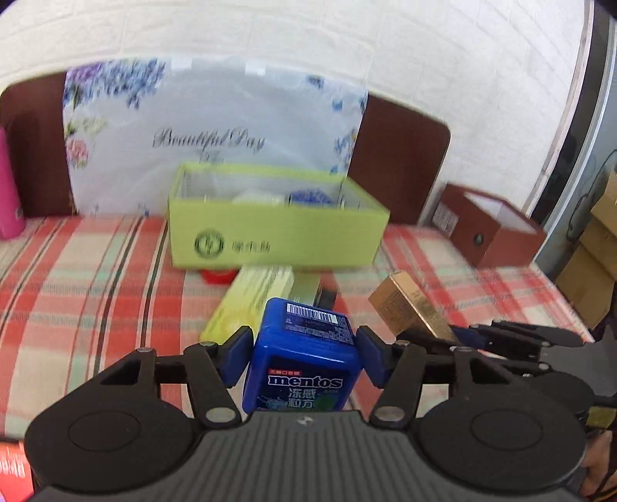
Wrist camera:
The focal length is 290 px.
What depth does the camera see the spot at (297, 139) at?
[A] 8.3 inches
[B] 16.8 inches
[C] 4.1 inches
[B]
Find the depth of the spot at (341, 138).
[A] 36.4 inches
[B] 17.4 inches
[B]
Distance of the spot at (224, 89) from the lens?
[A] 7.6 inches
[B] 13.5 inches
[B]
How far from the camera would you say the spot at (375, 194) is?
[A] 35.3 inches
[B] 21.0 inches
[B]
